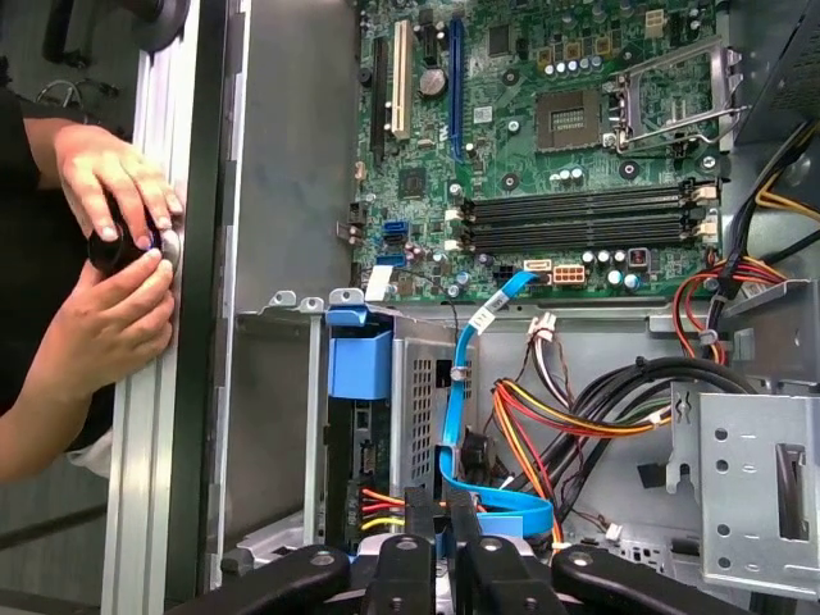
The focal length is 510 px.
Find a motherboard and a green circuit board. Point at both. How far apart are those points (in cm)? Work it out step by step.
Motherboard: at (540, 135), depth ≈ 33.6 cm
Green circuit board: at (514, 37), depth ≈ 35.2 cm
Difference in the image plane ≈ 7.5 cm
Depth difference = 35.2 - 33.6 = 1.6 cm
Straight-line distance = sqrt(difference in the image plane^2 + depth difference^2) = sqrt(7.5^2 + 1.6^2) = 7.7 cm
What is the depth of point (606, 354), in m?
0.321
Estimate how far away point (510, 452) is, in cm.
34.1
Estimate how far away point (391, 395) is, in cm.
22.4
